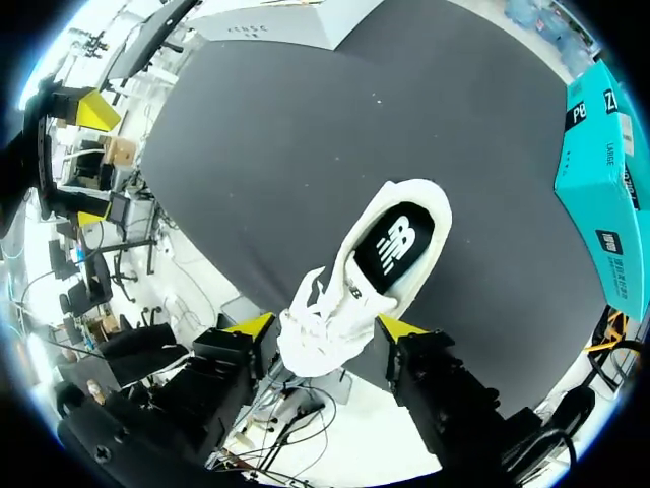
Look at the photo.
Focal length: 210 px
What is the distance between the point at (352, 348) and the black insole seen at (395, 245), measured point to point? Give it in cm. around 11.2 cm
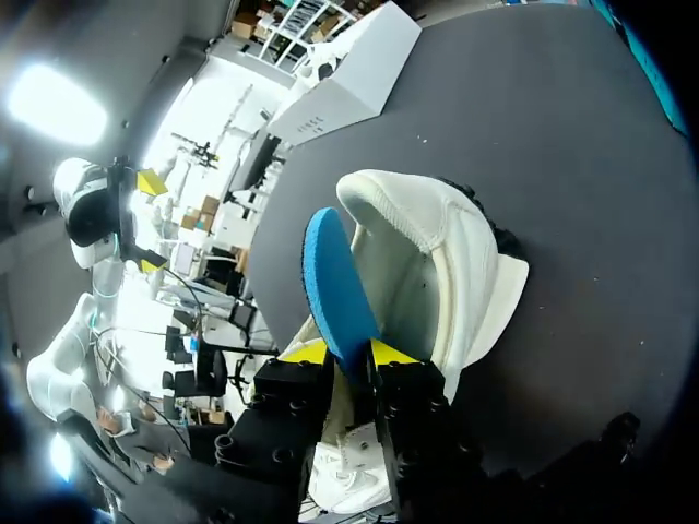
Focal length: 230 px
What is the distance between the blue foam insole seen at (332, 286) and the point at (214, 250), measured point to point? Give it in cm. around 431.6 cm
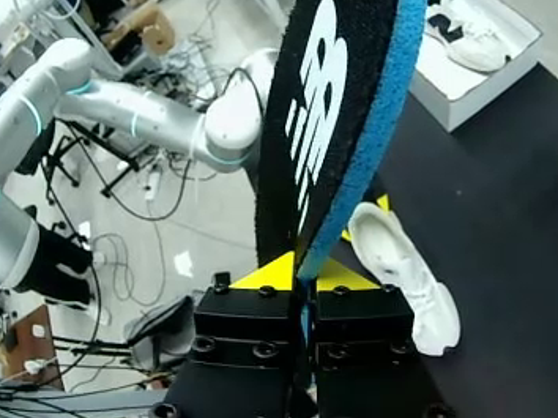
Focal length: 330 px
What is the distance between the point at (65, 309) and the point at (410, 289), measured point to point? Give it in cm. around 244.1 cm
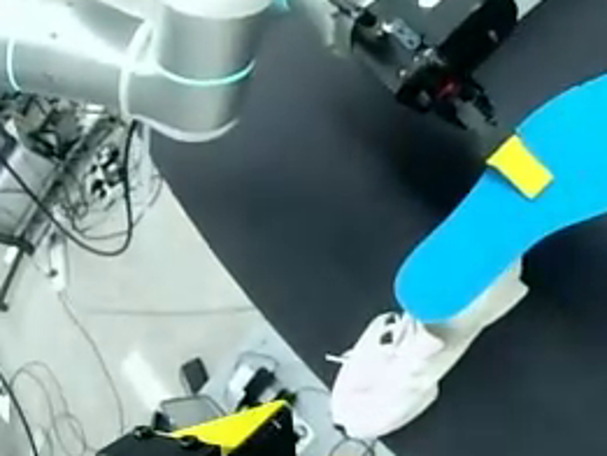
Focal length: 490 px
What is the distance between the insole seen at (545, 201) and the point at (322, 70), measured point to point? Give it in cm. around 47.7 cm
